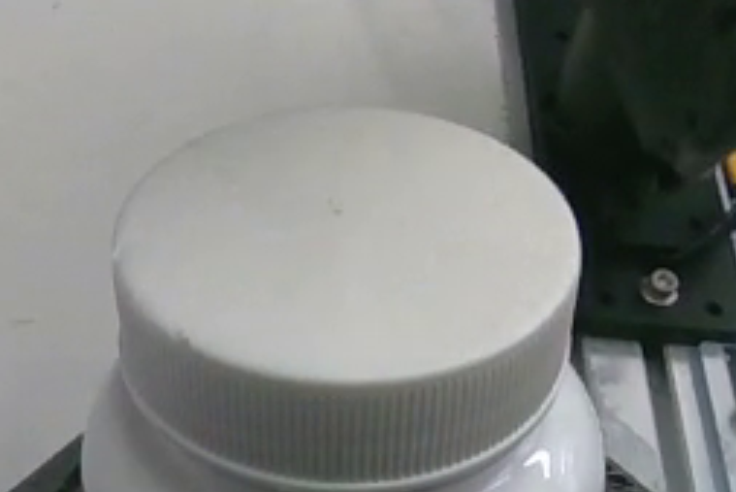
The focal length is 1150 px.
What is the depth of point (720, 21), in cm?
11.2
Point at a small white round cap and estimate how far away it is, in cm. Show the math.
Location: (347, 280)
Edge pixels: (117, 301), (571, 301)
Span in the image = 571 - 117 = 454 px
Actual span ≈ 3.6 cm
Distance from the camera = focal length * actual span / span in the image = 1150 * 3.6 / 454 = 9.1 cm
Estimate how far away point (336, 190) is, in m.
0.10
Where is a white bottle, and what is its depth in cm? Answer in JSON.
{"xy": [347, 441], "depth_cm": 8.5}
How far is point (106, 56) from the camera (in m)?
0.44
